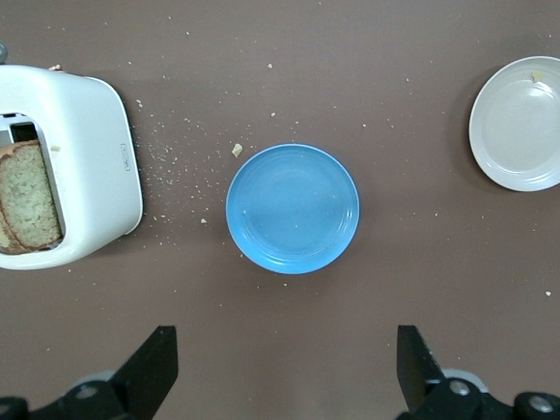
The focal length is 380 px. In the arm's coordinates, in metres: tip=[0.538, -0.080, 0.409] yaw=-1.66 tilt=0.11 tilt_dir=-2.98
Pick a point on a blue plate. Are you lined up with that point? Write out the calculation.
Blue plate: at (293, 208)
Where the gripper would land: (297, 180)
Error right in the image ≈ -0.008 m
Error up in the image ≈ -0.043 m
Image right, in the arm's axes = (cos(yaw), sin(yaw)) = (cos(-1.66), sin(-1.66)) = (-0.089, -0.996)
Image up, in the arm's axes = (-sin(yaw), cos(yaw)) = (0.996, -0.089)
Move = error right * image right + error up * image up = -0.008 * (-0.089, -0.996) + (-0.043) * (0.996, -0.089) = (-0.042, 0.012) m
Goal = tip + move = (0.538, -0.080) + (-0.042, 0.012) = (0.496, -0.068) m
Distance to move = sqrt((-0.042)^2 + 0.012^2) = 0.044 m
Lined up (within 0.02 m)? 0.044 >= 0.02, so no
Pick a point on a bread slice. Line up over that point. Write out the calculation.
Bread slice: at (29, 216)
Where the gripper would land: (297, 180)
Error right in the image ≈ -0.291 m
Error up in the image ≈ -0.007 m
Image right, in the arm's axes = (cos(yaw), sin(yaw)) = (cos(-1.66), sin(-1.66)) = (-0.089, -0.996)
Image up, in the arm's axes = (-sin(yaw), cos(yaw)) = (0.996, -0.089)
Move = error right * image right + error up * image up = -0.291 * (-0.089, -0.996) + (-0.007) * (0.996, -0.089) = (0.019, 0.290) m
Goal = tip + move = (0.538, -0.080) + (0.019, 0.290) = (0.557, 0.210) m
Distance to move = sqrt(0.019^2 + 0.290^2) = 0.291 m
Lined up before the move (within 0.02 m)? 0.291 >= 0.02, so no
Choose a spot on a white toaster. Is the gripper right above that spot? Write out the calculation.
White toaster: at (75, 115)
Where the gripper would land: (297, 180)
Error right in the image ≈ -0.244 m
Error up in the image ≈ 0.101 m
Image right, in the arm's axes = (cos(yaw), sin(yaw)) = (cos(-1.66), sin(-1.66)) = (-0.089, -0.996)
Image up, in the arm's axes = (-sin(yaw), cos(yaw)) = (0.996, -0.089)
Move = error right * image right + error up * image up = -0.244 * (-0.089, -0.996) + 0.101 * (0.996, -0.089) = (0.122, 0.234) m
Goal = tip + move = (0.538, -0.080) + (0.122, 0.234) = (0.660, 0.154) m
Distance to move = sqrt(0.122^2 + 0.234^2) = 0.264 m
Lined up (within 0.02 m)? 0.264 >= 0.02, so no
